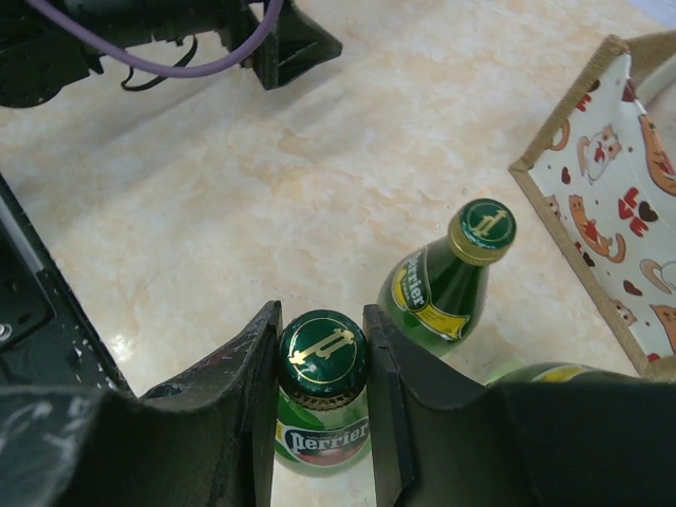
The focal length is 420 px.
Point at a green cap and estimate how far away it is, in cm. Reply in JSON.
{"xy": [322, 372], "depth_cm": 8.6}
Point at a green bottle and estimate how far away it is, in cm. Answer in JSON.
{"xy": [433, 295], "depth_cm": 22.1}
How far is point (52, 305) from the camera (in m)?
0.346
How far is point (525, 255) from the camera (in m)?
0.373
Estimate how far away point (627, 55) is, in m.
0.255
